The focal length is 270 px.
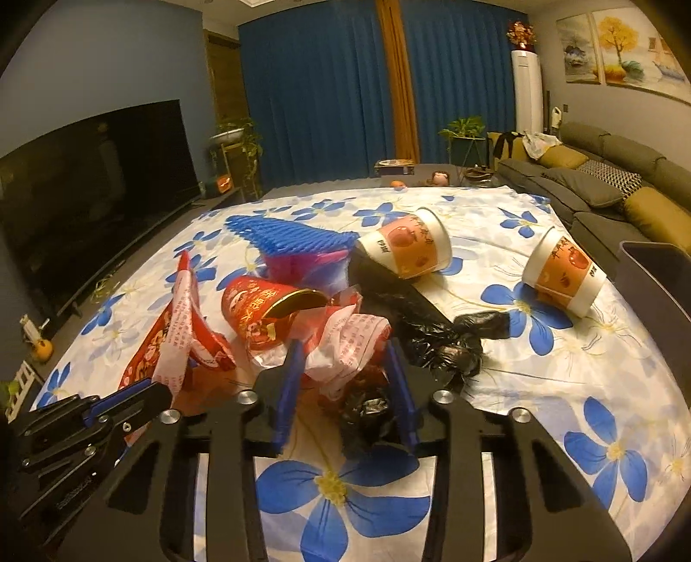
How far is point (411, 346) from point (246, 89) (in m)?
3.648

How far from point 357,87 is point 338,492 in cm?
332.7

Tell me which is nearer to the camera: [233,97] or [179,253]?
[179,253]

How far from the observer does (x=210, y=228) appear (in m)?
0.518

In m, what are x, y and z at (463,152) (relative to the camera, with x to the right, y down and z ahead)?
(0.579, -0.630, 1.084)

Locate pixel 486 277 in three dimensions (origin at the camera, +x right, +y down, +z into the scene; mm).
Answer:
(159, -7, 267)

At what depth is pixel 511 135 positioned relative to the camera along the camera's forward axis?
1975 mm

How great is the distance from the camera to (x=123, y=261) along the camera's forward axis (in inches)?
44.84

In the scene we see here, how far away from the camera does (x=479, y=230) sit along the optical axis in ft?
1.175

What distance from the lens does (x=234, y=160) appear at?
2.053 meters

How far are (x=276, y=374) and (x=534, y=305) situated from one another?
0.254 meters

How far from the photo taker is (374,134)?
9.116ft

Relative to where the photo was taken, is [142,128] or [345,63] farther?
[345,63]

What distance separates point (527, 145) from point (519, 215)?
238.7cm

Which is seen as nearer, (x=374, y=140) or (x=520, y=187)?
(x=520, y=187)

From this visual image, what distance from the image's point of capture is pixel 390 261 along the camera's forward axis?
0.804 feet

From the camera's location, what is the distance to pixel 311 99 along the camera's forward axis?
259.5 cm

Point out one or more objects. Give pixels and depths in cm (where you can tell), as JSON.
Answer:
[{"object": "crumpled wrapper", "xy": [350, 342], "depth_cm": 11.6}, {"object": "red cup", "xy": [259, 311]}, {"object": "black bag", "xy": [415, 320], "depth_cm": 16.2}, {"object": "grey bin", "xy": [657, 285]}]
